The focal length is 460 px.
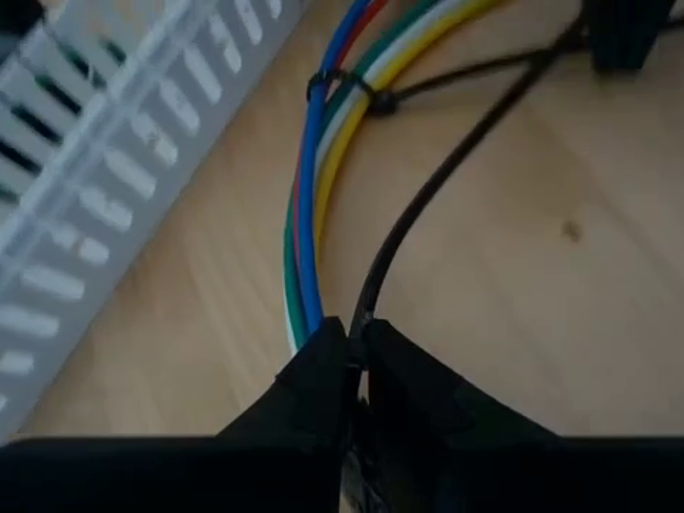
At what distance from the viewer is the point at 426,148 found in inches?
6.22

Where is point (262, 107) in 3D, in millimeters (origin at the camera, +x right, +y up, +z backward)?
(-32, 59, -181)

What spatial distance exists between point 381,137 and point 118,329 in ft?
0.377

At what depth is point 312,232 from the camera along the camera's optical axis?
0.134m

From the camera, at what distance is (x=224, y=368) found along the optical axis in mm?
147

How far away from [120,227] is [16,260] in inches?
1.35

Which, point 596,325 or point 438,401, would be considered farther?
point 596,325

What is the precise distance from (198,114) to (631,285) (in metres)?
0.148

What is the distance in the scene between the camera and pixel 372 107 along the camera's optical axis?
0.543 ft

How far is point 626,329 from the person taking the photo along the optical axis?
0.129 m

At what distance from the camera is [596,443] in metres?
0.037

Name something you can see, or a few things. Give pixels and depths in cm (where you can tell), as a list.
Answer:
- cables [314, 214]
- ziptie [384, 103]: 16.4 cm
- slotted channel [76, 214]: 13.5 cm

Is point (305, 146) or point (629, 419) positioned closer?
point (629, 419)

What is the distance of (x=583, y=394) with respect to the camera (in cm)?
12.5

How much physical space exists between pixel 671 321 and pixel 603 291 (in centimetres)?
1.8

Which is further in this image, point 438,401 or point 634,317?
point 634,317

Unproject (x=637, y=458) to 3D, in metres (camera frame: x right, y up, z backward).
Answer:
(0.023, -0.016, -0.037)

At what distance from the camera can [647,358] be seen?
0.125 m
